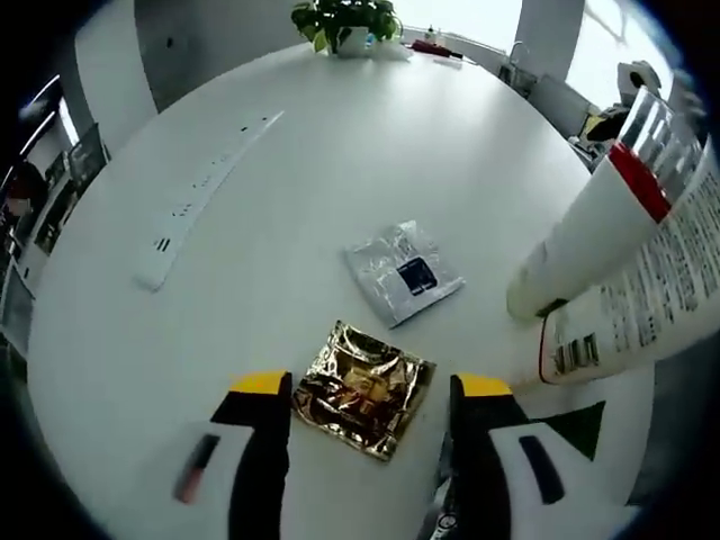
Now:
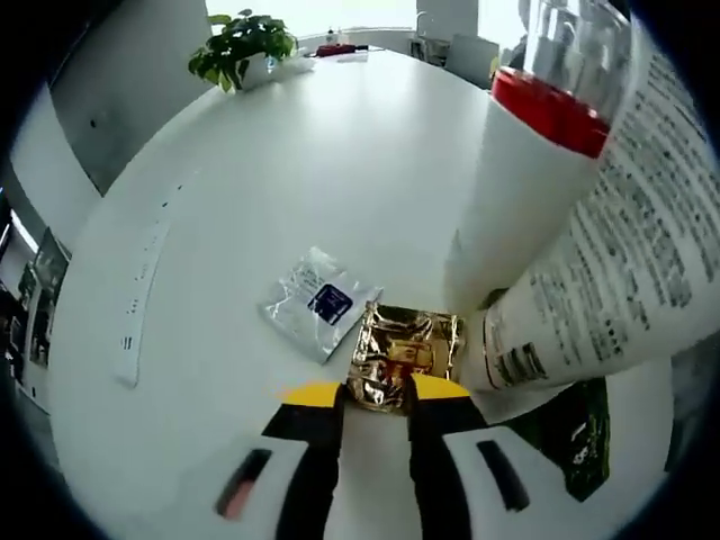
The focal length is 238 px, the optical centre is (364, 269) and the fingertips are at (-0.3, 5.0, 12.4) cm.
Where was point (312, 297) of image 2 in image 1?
[402, 263]
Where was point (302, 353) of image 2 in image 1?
[373, 311]
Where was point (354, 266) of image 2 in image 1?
[442, 250]
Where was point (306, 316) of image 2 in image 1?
[392, 278]
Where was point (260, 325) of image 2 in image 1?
[339, 272]
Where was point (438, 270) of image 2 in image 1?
[505, 277]
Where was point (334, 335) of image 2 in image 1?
[411, 306]
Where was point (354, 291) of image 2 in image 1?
[442, 274]
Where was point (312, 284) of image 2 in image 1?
[405, 251]
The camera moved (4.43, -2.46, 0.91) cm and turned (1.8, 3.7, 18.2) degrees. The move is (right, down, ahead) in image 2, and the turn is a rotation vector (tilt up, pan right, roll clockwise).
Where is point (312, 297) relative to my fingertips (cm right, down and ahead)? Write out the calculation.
In image 1: (402, 263)
Lens distortion: small
With the camera's turn undone = (402, 263) rotated by (-1.8, -3.7, -18.2) degrees = (384, 261)
Shift in x = 384 - 312 = 72 px
Pixels from centre = 384 - 364 = 20 px
Depth = (focal length * move right - pixels from centre * move ahead) / shift = (238 * 4.43 - 20 * 0.91) / 72 = (1054.34 - 18.2) / 72 = 1036.14 / 72 = 14.4 cm
Right of the camera = (x - centre x) * depth / focal length = (312 - 364) * 14.4 / 238 = -3.1 cm
Down from the camera = (y - centre y) * depth / focal length = (297 - 269) * 14.4 / 238 = 1.7 cm
Offset = (right, down, depth) - fingertips = (-3.1, 1.7, 14.4) - (-0.3, 5.0, 12.4) = (-2.8, -3.3, 2.0) cm
Between the fingers? no
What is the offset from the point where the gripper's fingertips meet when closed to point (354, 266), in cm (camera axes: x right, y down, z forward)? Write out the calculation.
In image 1: (442, 250)
Lens distortion: small
With the camera's turn undone = (442, 250) rotated by (-1.8, -3.7, -18.2) degrees = (417, 237)
Shift in x = 417 - 354 = 63 px
Pixels from centre = 417 - 364 = 53 px
Depth = (focal length * move right - pixels from centre * move ahead) / shift = (238 * 4.43 - 53 * 0.91) / 63 = (1054.34 - 48.23) / 63 = 1006.11 / 63 = 16.0 cm
Right of the camera = (x - centre x) * depth / focal length = (354 - 364) * 16.0 / 238 = -0.7 cm
Down from the camera = (y - centre y) * depth / focal length = (266 - 269) * 16.0 / 238 = -0.2 cm
Offset = (right, down, depth) - fingertips = (-0.7, -0.2, 16.0) - (-0.3, 5.0, 12.4) = (-0.4, -5.2, 3.6) cm
Between the fingers? no
